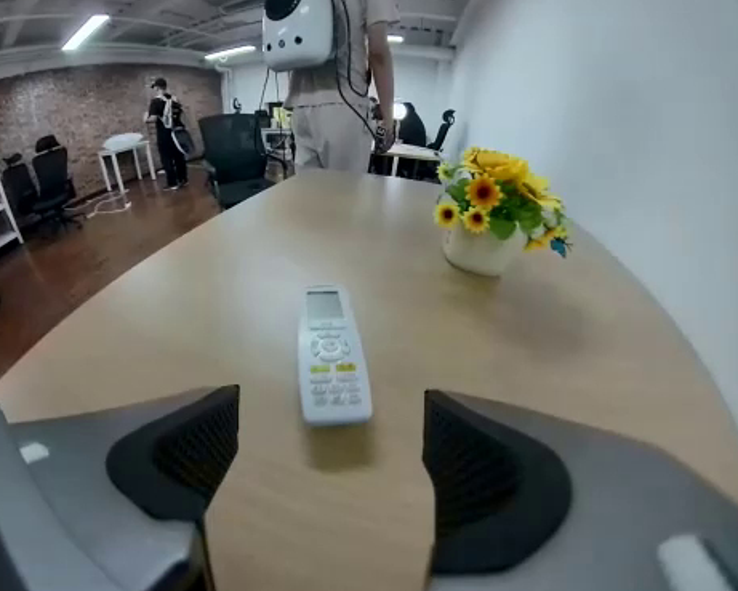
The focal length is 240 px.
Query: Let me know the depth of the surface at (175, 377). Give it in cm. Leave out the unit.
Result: 15.6
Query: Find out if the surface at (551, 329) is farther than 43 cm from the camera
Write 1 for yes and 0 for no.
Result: 0
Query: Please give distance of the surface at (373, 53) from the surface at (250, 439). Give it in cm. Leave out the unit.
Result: 113.0
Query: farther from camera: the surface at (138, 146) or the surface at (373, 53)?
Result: surface at (138, 146)
